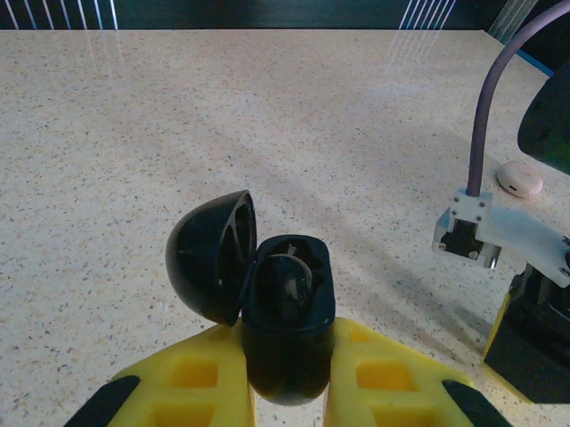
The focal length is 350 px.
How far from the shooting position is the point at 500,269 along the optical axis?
1.078 feet

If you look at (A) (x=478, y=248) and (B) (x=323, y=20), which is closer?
(A) (x=478, y=248)

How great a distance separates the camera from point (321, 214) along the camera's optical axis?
328 mm

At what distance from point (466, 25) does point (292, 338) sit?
0.873m

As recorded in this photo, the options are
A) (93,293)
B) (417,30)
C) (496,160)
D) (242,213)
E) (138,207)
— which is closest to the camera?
(242,213)

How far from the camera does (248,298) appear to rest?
0.072 meters

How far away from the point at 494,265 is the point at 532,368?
0.063 meters

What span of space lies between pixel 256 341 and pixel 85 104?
381mm

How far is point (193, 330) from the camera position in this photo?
23.9 cm

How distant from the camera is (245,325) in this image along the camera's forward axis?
6.8 cm

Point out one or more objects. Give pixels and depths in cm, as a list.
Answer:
- black charging case (287, 298): 6.7 cm
- lid (209, 258): 6.8 cm

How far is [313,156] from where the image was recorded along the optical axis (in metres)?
0.378

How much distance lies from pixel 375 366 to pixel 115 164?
0.314 metres

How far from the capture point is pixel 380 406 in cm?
5.5

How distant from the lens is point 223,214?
0.079m

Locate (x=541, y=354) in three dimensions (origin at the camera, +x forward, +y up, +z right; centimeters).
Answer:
(19.9, -8.2, 14.9)

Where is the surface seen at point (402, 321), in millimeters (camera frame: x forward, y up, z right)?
(275, -86, 93)

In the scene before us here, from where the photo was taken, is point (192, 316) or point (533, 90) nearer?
point (192, 316)
